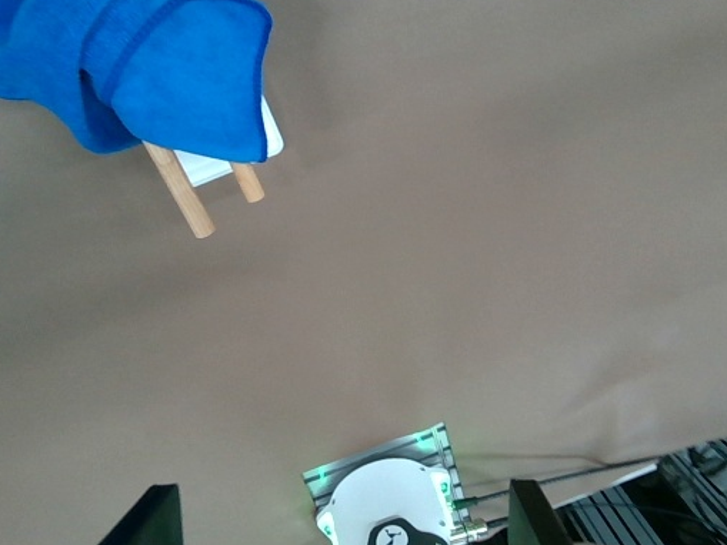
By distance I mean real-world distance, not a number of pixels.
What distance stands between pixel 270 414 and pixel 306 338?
0.362 ft

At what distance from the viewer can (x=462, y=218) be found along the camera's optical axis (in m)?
0.58

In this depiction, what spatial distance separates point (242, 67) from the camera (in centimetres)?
38.9

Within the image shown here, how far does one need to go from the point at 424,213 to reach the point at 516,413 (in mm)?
330

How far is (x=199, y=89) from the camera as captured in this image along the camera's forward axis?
1.208 feet

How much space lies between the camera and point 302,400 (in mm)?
648

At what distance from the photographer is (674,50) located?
546 millimetres

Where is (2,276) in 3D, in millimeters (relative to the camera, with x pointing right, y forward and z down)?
(-329, 513, 3)

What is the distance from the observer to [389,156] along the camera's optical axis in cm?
53.6

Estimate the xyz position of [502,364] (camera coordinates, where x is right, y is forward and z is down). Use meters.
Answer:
(0.175, 0.689, 0.116)

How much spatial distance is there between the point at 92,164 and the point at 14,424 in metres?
0.30

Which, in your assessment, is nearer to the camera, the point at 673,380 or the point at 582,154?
the point at 582,154

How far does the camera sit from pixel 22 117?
0.46 metres

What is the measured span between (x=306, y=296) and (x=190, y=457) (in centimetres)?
24.9

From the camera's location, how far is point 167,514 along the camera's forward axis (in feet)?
0.46

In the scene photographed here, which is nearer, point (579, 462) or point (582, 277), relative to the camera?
point (582, 277)

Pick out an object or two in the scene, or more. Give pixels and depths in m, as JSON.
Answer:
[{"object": "rack", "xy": [179, 187], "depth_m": 0.381}, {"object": "towel", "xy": [122, 53], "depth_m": 0.320}]

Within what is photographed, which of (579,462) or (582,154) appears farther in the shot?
(579,462)
